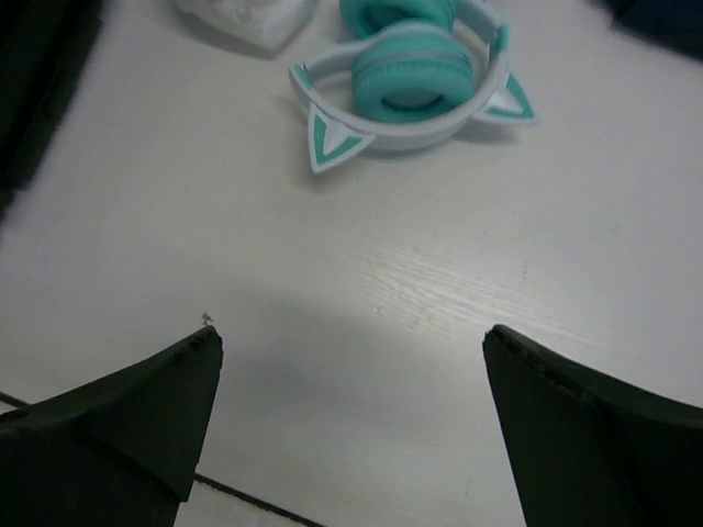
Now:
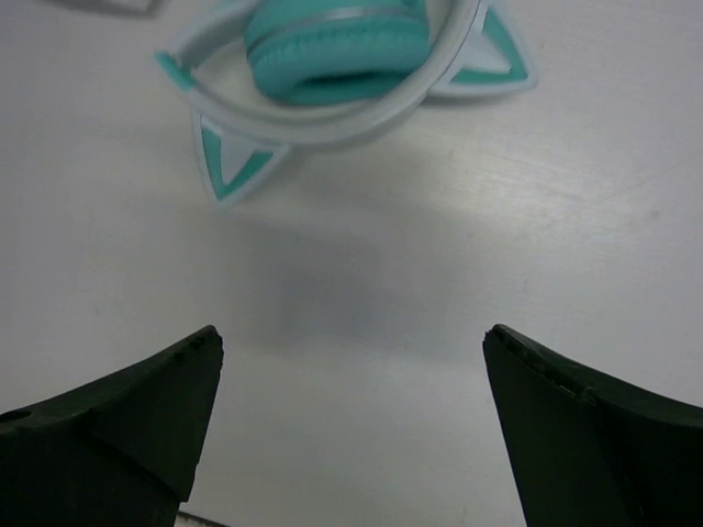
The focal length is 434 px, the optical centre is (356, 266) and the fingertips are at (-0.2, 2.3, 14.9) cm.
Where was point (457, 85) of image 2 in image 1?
[489, 115]
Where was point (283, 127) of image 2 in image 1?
[372, 123]
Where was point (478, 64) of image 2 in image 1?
[502, 105]
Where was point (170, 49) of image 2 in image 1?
[304, 63]
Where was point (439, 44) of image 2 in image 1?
[480, 89]
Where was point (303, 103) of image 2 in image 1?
[381, 118]
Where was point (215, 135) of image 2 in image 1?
[323, 121]
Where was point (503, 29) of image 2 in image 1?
[519, 87]
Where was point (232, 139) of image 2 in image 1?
[334, 126]
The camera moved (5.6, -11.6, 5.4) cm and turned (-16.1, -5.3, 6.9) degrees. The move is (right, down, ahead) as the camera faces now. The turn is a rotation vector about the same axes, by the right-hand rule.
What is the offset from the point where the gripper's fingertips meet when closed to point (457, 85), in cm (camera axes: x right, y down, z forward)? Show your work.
In image 1: (489, 115)
Lens distortion: small
Corrected for the turn = (489, 115) rotated by (16.1, 5.3, -6.9) degrees = (529, -72)
Disparity in y = -72 - 85 = -157 px
Pixels from centre = -72 - 266 = -338 px
Depth = (focal length · move down - pixels from centre · move ahead) / disparity = (434 · (-11.6) - (-338) · 5.4) / (-157) = (-5034.4 - (-1825.2)) / (-157) = -3209.2 / (-157) = 20.4 cm
Right of the camera = (x - centre x) · depth / focal length = (457 - 356) · 20.4 / 434 = 4.7 cm
Down from the camera = (y - centre y) · depth / focal length = (85 - 266) · 20.4 / 434 = -8.5 cm
Offset = (right, down, depth) - fingertips = (4.7, -8.5, 20.4) - (-0.2, 2.3, 14.9) = (4.9, -10.8, 5.5) cm
Between the fingers? no
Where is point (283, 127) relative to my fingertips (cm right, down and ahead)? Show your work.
In image 1: (372, 123)
Lens distortion: small
Corrected for the turn = (372, 123) rotated by (16.1, 5.3, -6.9) degrees = (390, -36)
Disparity in y = -36 - 127 = -163 px
Pixels from centre = -36 - 266 = -302 px
Depth = (focal length · move down - pixels from centre · move ahead) / disparity = (434 · (-11.6) - (-302) · 5.4) / (-163) = (-5034.4 - (-1630.8)) / (-163) = -3403.6 / (-163) = 20.9 cm
Right of the camera = (x - centre x) · depth / focal length = (283 - 356) · 20.9 / 434 = -3.5 cm
Down from the camera = (y - centre y) · depth / focal length = (127 - 266) · 20.9 / 434 = -6.7 cm
Offset = (right, down, depth) - fingertips = (-3.5, -6.7, 20.9) - (-0.2, 2.3, 14.9) = (-3.3, -9.0, 6.0) cm
Between the fingers? no
